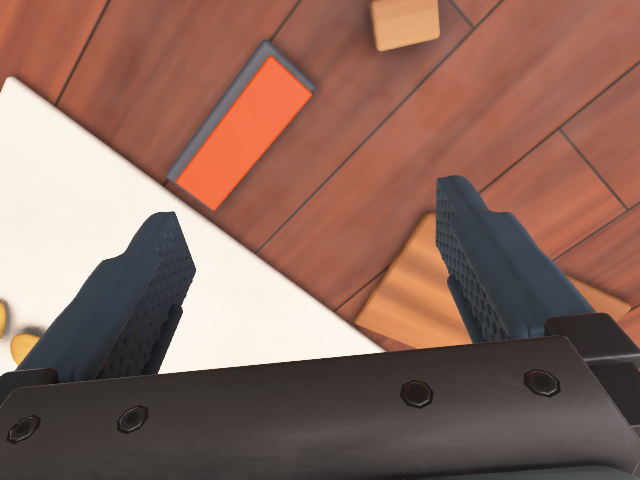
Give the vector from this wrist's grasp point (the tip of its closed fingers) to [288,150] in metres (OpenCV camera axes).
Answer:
(-0.021, -0.067, 0.174)

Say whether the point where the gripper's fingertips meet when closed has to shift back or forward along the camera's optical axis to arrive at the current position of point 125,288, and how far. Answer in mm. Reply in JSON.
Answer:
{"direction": "back", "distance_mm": 43}

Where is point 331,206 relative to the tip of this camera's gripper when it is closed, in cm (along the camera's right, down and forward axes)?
(1.4, -2.4, 19.6)

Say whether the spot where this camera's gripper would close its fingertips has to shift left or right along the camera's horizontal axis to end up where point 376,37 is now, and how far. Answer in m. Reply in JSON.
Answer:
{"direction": "right", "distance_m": 0.040}

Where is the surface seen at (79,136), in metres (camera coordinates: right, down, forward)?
(-0.193, -0.083, 0.324)

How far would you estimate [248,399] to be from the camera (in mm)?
62

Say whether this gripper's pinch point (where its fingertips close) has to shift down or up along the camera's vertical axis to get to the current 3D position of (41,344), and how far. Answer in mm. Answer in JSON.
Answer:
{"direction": "down", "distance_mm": 29}

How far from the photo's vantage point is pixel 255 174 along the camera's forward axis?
0.339 m

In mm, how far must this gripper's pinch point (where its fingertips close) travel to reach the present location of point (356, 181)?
192

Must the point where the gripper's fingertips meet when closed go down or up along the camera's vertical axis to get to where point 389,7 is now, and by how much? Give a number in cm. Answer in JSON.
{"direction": "up", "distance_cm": 13.7}

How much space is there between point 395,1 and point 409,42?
25 mm

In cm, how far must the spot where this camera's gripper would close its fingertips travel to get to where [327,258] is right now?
22.5

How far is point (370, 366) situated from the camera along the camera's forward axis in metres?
0.064

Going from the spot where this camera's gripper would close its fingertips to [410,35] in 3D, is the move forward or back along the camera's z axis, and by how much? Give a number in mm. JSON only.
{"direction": "forward", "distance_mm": 100}

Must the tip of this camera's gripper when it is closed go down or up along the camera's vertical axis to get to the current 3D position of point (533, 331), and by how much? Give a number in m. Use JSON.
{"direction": "down", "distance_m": 0.023}

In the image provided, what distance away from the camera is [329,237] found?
36.5 centimetres

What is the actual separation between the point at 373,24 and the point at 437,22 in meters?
0.039

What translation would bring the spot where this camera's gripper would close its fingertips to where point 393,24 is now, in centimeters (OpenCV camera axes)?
(5.0, -12.9, 9.8)

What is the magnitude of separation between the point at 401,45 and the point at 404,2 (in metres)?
0.024

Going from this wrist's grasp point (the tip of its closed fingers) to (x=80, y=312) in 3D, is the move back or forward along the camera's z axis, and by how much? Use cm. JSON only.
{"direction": "back", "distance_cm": 5.1}
